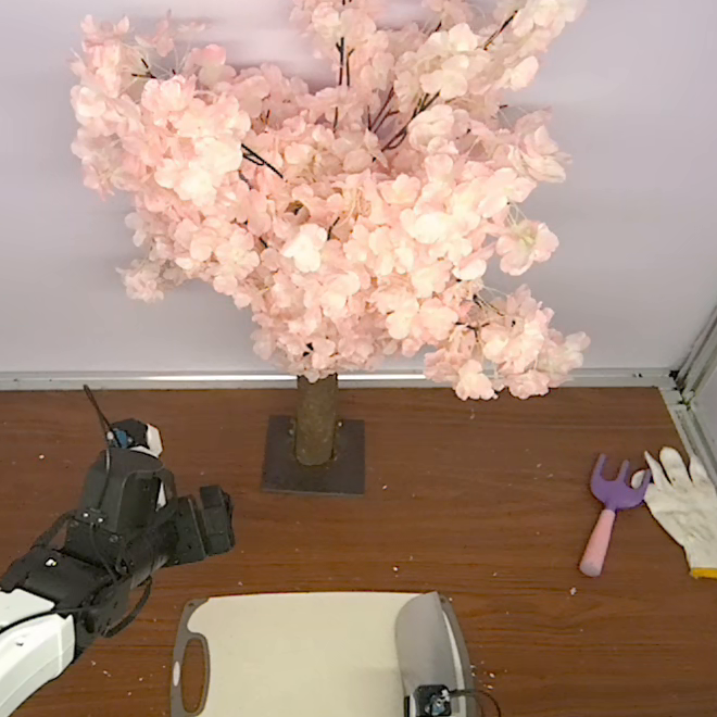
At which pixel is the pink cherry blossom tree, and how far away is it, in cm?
(369, 197), 65.9 cm
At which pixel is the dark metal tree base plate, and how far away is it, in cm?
(282, 468), 112.5 cm
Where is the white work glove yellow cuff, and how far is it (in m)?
(708, 526), 1.054 m
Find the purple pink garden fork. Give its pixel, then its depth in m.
(619, 492), 1.075 m
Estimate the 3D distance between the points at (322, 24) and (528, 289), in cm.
31.6
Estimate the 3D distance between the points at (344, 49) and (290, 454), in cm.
54.6
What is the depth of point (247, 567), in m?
1.032
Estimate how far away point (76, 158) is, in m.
0.760
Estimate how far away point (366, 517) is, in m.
1.088
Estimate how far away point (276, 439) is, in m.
1.160
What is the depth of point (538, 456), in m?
1.133
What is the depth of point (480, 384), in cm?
72.4
